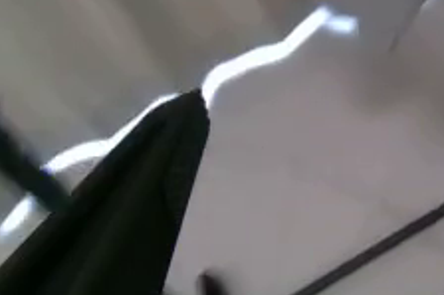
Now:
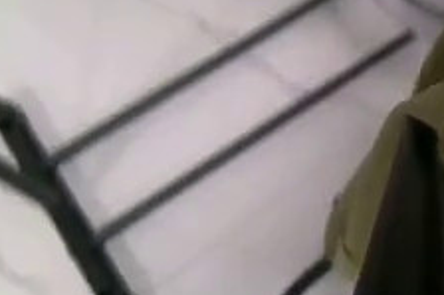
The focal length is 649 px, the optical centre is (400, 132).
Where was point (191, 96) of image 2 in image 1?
[371, 273]
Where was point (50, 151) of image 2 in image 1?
out of view
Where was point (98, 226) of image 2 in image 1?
out of view
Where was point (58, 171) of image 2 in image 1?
out of view
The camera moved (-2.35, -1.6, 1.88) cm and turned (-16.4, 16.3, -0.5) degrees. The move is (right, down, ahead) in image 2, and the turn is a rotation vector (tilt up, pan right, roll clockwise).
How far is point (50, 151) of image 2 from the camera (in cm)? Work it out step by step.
Match in image 1: out of view, so can't triangulate
Depth ≈ 94.3 cm
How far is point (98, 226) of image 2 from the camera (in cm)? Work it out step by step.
Match in image 1: out of view, so can't triangulate
Depth ≈ 89.9 cm
